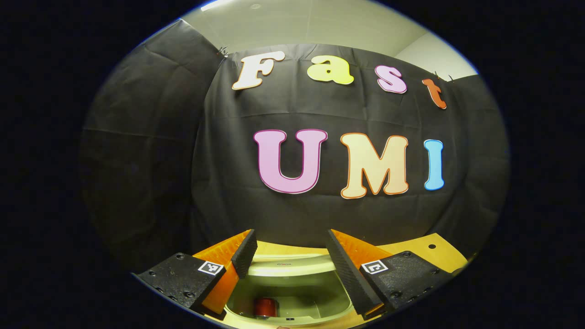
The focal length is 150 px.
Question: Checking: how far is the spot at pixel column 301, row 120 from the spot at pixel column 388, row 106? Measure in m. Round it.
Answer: Approx. 0.43 metres

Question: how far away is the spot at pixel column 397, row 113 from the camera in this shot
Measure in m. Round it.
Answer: Approx. 0.51 metres

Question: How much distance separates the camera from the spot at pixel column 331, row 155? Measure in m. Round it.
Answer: Approx. 0.56 metres

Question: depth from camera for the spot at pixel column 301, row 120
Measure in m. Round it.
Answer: Approx. 0.57 metres

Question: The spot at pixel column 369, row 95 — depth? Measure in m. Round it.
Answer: Approx. 0.53 metres

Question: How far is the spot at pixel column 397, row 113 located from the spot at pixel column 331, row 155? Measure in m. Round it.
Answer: Approx. 0.41 metres

